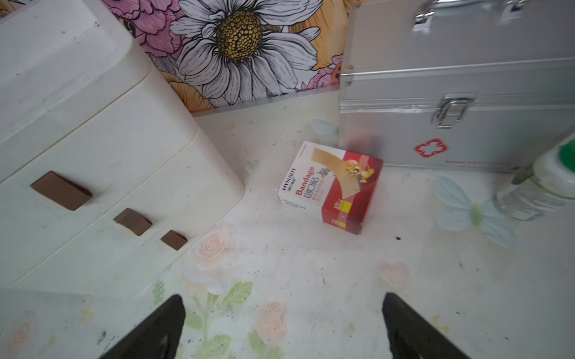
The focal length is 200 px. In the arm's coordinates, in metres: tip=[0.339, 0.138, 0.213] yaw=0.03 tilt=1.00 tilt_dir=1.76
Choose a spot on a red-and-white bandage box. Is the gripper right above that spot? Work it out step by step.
Red-and-white bandage box: at (336, 186)
Going straight down, the gripper lands at: (319, 307)
Gap right in the image ≈ 0.039 m
Gap up in the image ≈ 0.145 m
Image right, in the arm's axes = (cos(yaw), sin(yaw)) = (cos(0.03), sin(0.03)) = (1.000, 0.030)
Image up, in the arm's axes = (-sin(yaw), cos(yaw)) = (-0.030, 1.000)
Move = gap right · image right + gap up · image up = 0.039 · (1.000, 0.030) + 0.145 · (-0.030, 1.000) = (0.035, 0.146) m
Goal = tip + move = (0.339, 0.138) + (0.035, 0.146) = (0.374, 0.284) m
Length of the move = √(0.035² + 0.146²) = 0.150 m
Lined up (within 0.02 m)? 0.150 ≥ 0.02, so no
